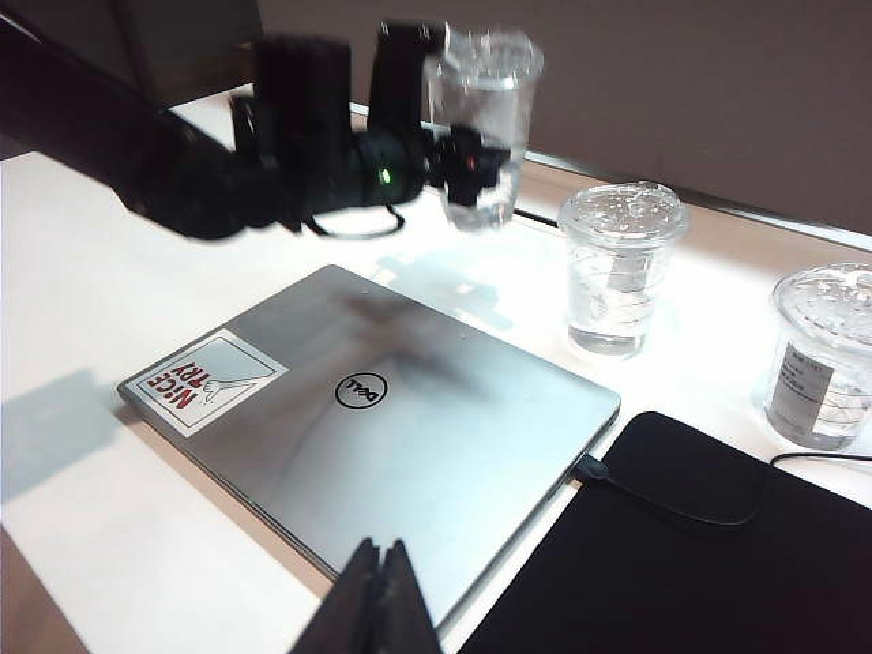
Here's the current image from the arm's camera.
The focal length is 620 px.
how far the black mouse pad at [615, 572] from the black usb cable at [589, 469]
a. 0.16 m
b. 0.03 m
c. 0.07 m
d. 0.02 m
c

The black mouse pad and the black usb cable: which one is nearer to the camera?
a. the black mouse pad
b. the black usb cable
a

